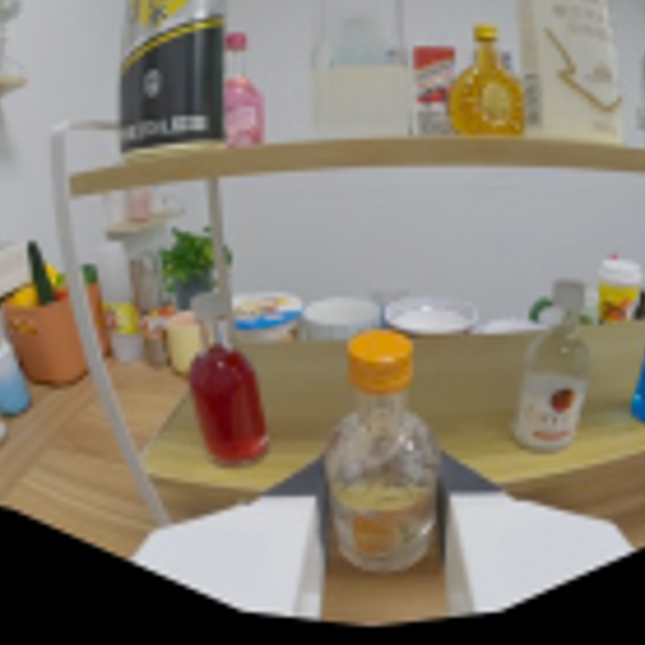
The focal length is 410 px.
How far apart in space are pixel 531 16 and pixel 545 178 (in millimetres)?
2023

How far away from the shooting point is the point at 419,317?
63.1cm

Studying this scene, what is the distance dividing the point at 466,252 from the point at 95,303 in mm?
1775

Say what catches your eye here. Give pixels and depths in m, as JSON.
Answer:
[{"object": "red bottle", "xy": [229, 401], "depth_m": 0.207}]

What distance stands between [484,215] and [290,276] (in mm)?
1059

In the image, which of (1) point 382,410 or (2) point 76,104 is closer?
(1) point 382,410

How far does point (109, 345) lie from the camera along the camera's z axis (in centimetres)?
72.1

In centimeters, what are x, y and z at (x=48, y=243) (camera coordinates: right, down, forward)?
(-80.4, -18.9, 96.0)

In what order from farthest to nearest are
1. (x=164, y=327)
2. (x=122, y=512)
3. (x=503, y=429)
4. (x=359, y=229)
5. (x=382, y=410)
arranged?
(x=359, y=229), (x=164, y=327), (x=122, y=512), (x=503, y=429), (x=382, y=410)

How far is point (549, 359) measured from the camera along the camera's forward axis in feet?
0.606

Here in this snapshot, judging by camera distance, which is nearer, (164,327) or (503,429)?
(503,429)

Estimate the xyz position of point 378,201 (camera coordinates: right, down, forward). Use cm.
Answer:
(26.9, -59.1, 192.0)

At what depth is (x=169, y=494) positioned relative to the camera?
15.80 inches

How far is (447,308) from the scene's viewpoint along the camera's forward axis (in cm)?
66.1

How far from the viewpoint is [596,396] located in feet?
0.785

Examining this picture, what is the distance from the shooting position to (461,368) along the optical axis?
30.8 cm

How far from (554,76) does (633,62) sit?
2445 millimetres

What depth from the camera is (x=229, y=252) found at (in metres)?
1.433
